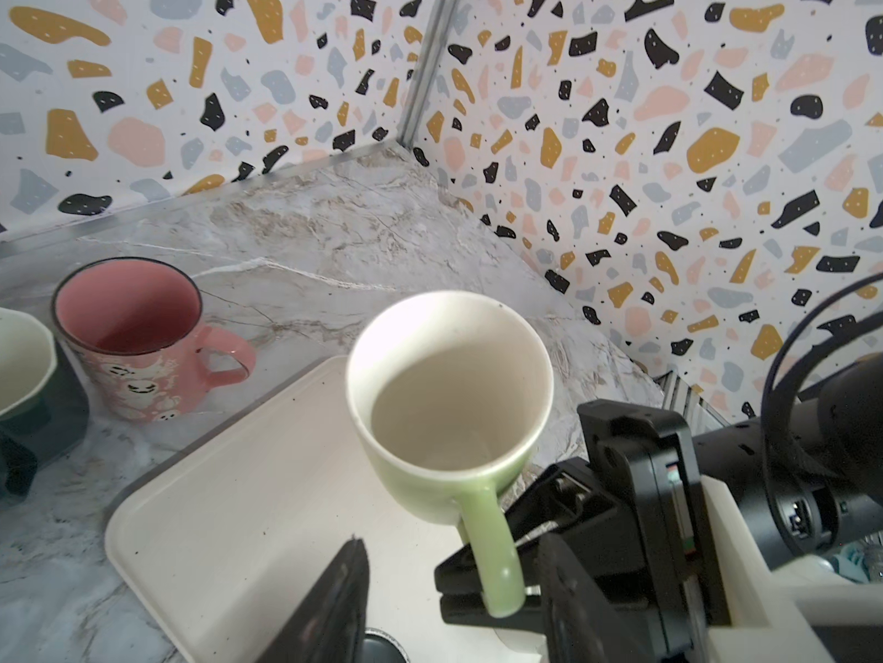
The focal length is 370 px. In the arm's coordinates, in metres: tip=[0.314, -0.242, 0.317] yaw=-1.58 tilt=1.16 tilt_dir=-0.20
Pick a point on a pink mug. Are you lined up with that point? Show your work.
Pink mug: at (128, 305)
Spot straight below the gripper: (311, 630)
Offset right in the picture ≈ -0.199 m
Offset up in the picture ≈ 0.201 m
Picture right, in the arm's axes = (cos(yaw), sin(yaw)) = (cos(-1.58), sin(-1.58)) = (-0.009, -1.000)
Picture up, in the arm's axes = (-sin(yaw), cos(yaw)) = (1.000, -0.009)
Move = offset right * picture right + offset up * picture up = -0.199 * (-0.009, -1.000) + 0.201 * (1.000, -0.009) = (0.203, 0.197) m
Goal = tip + move = (0.314, -0.242) + (0.203, 0.197) = (0.517, -0.045) m
Length of the move = sqrt(0.203^2 + 0.197^2) = 0.283 m
Lined up (within 0.02 m)? 0.283 >= 0.02, so no
